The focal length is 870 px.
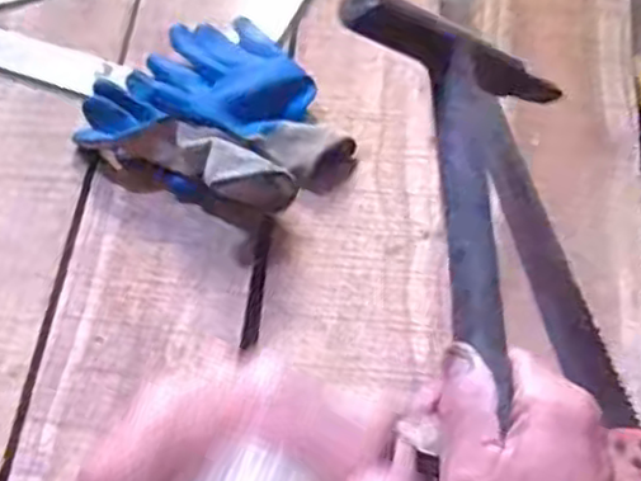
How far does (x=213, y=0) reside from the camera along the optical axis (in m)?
0.809

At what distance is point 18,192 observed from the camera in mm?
663

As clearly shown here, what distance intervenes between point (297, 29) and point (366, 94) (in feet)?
0.315

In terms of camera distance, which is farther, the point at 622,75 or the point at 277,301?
the point at 622,75

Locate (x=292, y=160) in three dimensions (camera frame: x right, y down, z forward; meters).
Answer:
(-0.024, -0.059, 0.664)

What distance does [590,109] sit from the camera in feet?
2.463

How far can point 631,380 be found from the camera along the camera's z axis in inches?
23.99

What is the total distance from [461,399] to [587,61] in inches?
19.08

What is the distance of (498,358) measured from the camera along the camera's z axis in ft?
1.310

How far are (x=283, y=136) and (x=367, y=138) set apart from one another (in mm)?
78

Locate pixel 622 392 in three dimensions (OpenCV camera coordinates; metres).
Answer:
(0.197, 0.103, 0.602)

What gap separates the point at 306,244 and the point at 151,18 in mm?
285

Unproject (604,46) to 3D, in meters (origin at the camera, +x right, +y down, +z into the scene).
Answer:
(0.237, -0.163, 0.794)

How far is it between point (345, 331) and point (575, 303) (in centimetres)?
16.4

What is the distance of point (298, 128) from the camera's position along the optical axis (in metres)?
0.676

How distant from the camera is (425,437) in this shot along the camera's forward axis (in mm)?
380

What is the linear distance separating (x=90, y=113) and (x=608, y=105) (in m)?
0.421

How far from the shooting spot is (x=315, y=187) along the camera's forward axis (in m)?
0.674

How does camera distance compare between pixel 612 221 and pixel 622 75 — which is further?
pixel 622 75

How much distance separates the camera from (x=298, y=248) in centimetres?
64.5
